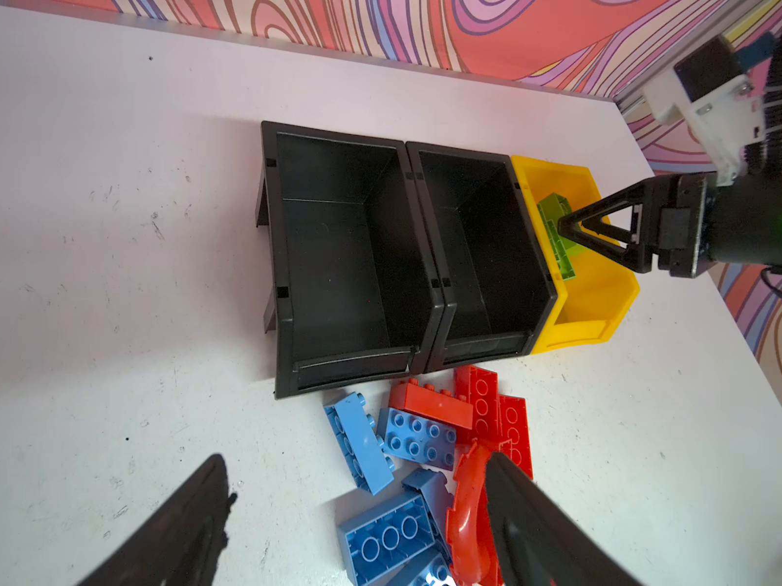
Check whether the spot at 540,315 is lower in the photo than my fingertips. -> No
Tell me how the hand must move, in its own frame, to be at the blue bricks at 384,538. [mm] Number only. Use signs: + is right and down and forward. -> (21, 172, 74)
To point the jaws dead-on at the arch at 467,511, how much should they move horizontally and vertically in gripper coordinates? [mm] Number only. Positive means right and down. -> (79, 148)
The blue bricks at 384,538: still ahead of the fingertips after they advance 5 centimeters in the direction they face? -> Yes
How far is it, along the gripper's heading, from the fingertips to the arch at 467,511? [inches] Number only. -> 3.0
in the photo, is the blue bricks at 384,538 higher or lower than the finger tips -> Lower
